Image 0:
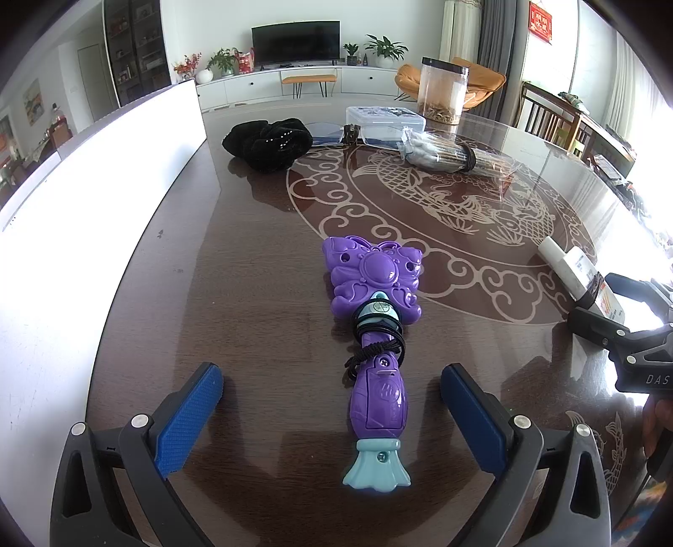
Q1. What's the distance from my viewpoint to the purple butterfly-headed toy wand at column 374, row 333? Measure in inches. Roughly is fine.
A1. Maybe 4 inches.

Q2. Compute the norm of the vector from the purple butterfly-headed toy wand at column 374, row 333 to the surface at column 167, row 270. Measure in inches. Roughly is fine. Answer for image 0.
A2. They're about 6 inches apart.

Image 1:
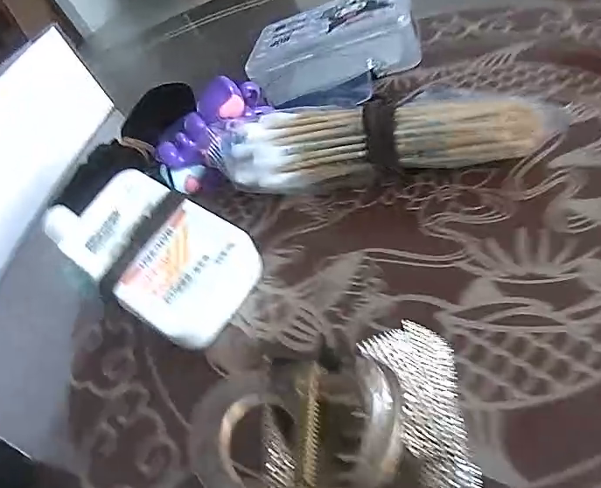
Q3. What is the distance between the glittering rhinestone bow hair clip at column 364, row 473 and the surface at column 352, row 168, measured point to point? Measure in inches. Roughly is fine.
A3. Roughly 5 inches.

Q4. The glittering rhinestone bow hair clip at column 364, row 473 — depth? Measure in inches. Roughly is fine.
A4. I'd estimate 4 inches.

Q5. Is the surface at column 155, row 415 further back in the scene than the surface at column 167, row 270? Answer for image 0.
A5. no

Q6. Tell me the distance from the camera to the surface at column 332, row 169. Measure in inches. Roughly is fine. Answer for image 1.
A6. Approximately 8 inches.

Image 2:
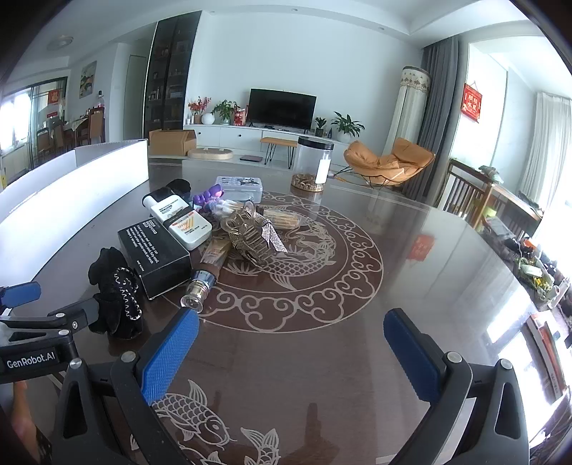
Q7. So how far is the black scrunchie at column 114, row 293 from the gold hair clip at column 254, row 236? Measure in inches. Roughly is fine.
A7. ~6 inches

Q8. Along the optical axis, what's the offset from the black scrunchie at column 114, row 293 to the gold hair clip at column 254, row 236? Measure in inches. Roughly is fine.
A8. By about 4 inches.

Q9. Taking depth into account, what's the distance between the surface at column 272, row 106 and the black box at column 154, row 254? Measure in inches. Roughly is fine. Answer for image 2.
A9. Approximately 118 inches.

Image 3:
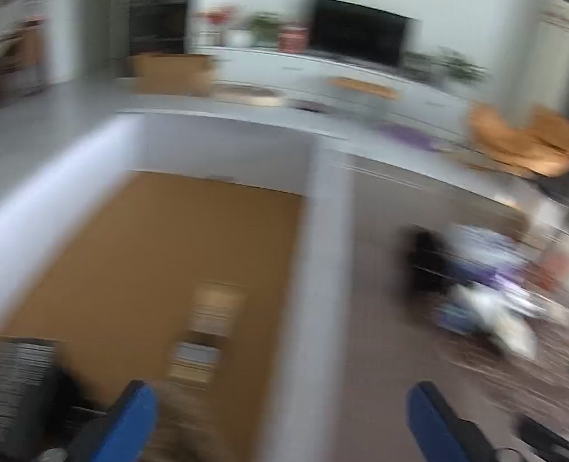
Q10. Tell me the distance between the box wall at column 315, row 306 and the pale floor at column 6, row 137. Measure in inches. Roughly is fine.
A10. About 120 inches.

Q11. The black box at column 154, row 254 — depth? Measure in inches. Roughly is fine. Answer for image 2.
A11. The camera is 8 inches from the black box at column 154, row 254.

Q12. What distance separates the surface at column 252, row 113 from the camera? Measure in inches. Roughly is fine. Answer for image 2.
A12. 102 inches, roughly.

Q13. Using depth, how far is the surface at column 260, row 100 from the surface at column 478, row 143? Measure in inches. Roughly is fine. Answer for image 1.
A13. The distance is about 4 inches.

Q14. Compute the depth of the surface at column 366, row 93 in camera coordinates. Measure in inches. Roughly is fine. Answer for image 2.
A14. It's 91 inches away.

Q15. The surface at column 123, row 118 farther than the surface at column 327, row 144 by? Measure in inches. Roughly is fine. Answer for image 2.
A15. 89 inches more distance.

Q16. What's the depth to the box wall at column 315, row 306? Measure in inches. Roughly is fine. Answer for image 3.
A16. Depth: 9 inches.

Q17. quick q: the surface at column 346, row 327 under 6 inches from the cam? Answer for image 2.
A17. no

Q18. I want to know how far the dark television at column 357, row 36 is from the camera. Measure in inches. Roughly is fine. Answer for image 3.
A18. Estimated at 102 inches.

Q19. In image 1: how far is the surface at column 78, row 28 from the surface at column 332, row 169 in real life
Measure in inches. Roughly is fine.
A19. ~181 inches

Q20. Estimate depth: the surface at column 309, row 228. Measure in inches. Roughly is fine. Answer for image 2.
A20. Roughly 14 inches from the viewpoint.

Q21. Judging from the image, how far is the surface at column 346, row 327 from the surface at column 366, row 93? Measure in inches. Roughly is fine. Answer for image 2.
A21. Just about 124 inches.

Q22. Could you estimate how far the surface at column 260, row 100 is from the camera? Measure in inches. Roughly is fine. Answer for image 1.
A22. Approximately 10 inches.

